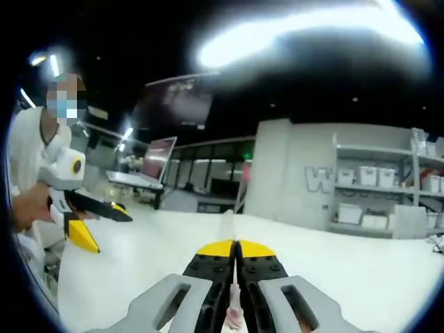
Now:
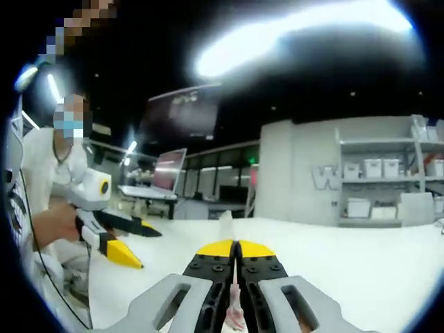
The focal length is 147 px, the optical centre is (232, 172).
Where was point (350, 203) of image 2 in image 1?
[342, 208]
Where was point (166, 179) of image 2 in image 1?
[153, 167]
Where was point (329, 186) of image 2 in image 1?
[321, 189]
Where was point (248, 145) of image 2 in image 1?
[245, 140]
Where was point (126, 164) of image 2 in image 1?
[121, 149]
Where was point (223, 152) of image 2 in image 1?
[218, 145]
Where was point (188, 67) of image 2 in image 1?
[190, 57]
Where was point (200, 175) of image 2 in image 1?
[193, 167]
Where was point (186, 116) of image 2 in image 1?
[180, 104]
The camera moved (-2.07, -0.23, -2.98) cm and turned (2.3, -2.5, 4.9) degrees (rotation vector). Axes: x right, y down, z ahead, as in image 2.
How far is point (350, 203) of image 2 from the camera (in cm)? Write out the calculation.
Same point in image 1: (342, 208)
Lens distortion: too large to triangulate
Estimated depth ≈ 167.1 cm
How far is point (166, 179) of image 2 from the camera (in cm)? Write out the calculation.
Same point in image 1: (153, 167)
Lens distortion: too large to triangulate
Estimated depth ≈ 74.2 cm
